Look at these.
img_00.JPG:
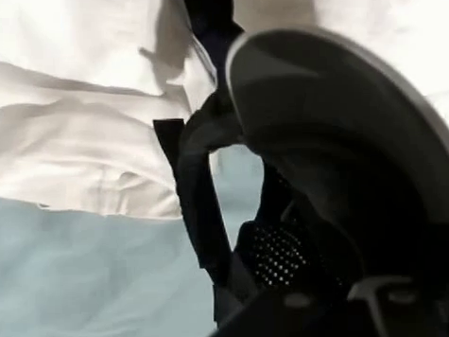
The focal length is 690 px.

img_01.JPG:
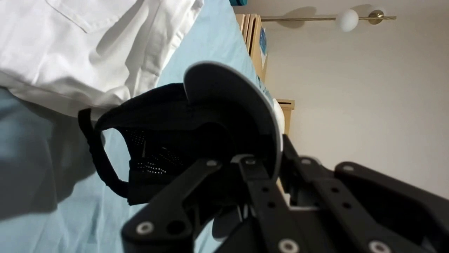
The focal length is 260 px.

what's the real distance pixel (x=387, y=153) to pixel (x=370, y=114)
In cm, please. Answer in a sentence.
From pixel (x=387, y=153) to pixel (x=370, y=114) it is 29.3 centimetres.

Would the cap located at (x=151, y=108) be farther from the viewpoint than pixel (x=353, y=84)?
No.

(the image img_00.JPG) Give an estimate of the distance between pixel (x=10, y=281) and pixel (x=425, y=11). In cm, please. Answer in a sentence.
The 3D distance between pixel (x=10, y=281) and pixel (x=425, y=11) comes to 47.1 centimetres.

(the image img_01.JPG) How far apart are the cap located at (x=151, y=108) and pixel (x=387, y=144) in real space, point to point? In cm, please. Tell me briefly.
Straight-line distance, the cap located at (x=151, y=108) to pixel (x=387, y=144): 196.7 centimetres.

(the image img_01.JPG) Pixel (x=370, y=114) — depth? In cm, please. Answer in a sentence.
Measured from the camera, pixel (x=370, y=114) is 183.6 centimetres away.

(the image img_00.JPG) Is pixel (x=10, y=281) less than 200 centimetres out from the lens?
Yes.

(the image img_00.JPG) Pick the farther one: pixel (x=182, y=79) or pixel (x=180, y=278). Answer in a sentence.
Of pixel (x=182, y=79) and pixel (x=180, y=278), the more remote from the camera is pixel (x=180, y=278).

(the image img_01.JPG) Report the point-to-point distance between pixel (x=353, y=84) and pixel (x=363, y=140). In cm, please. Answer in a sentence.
Pixel (x=353, y=84) and pixel (x=363, y=140) sit about 42.0 centimetres from each other.

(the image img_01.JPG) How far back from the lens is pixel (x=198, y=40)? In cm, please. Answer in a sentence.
By my estimate, pixel (x=198, y=40) is 66.7 centimetres from the camera.

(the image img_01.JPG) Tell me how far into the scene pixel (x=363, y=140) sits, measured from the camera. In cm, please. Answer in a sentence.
Pixel (x=363, y=140) appears at a camera distance of 181.6 centimetres.

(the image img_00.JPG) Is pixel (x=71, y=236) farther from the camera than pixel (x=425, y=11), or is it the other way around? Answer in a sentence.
Of pixel (x=71, y=236) and pixel (x=425, y=11), the one sitting further away is pixel (x=71, y=236).

